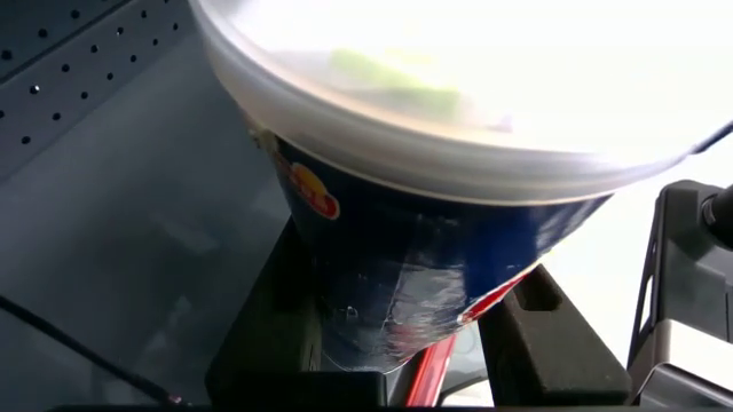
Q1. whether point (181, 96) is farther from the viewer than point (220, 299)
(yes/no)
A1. yes

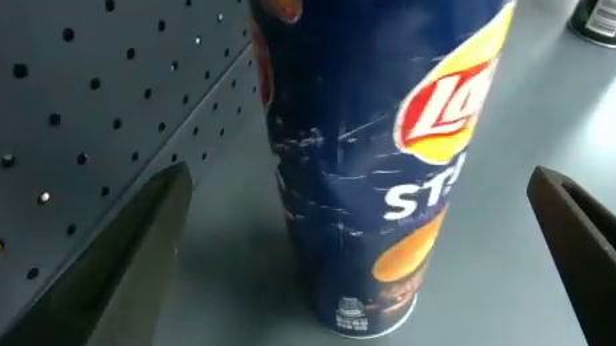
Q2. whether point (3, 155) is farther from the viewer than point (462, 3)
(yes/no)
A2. yes

